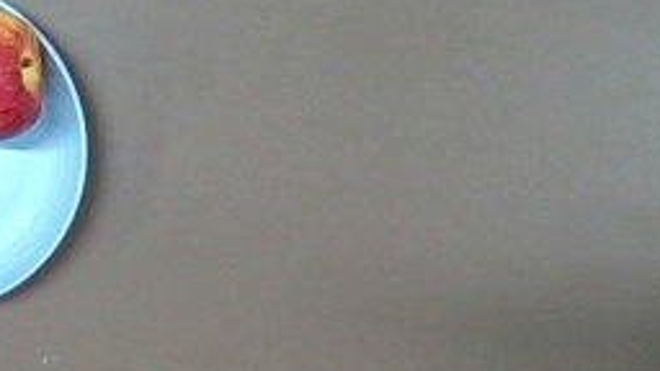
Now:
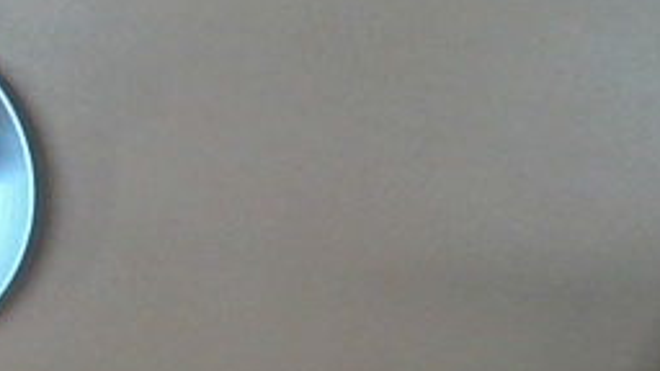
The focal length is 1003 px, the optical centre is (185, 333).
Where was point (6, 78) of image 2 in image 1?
[64, 50]
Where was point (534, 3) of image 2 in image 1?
[567, 1]
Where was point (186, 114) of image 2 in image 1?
[232, 92]
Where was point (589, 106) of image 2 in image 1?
[614, 101]
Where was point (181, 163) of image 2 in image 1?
[225, 139]
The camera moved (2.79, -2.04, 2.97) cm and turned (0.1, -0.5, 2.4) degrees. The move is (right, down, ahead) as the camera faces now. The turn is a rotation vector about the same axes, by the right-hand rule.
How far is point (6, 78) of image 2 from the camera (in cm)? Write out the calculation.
Match in image 1: (64, 50)
Lens distortion: small
Corrected for the turn = (64, 50) rotated by (-0.1, 0.5, -2.4) degrees = (61, 57)
Shift in x = 61 − 6 = 55 px
Pixels from centre = 61 − 185 = -124 px
Depth = (focal length × move right − pixels from centre × move ahead) / shift = (1003 × 2.79 − (-124) × 2.97) / 55 = (2798.37 − (-368.28)) / 55 = 3166.65 / 55 = 57.6 cm
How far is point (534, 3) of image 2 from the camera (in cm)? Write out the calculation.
Match in image 1: (567, 1)
Lens distortion: small
Corrected for the turn = (567, 1) rotated by (-0.1, 0.5, -2.4) degrees = (563, -14)
Shift in x = 563 − 534 = 29 px
Pixels from centre = 563 − 185 = 378 px
Depth = (focal length × move right − pixels from centre × move ahead) / shift = (1003 × 2.79 − 378 × 2.97) / 29 = (2798.37 − 1122.66) / 29 = 1675.71 / 29 = 57.8 cm
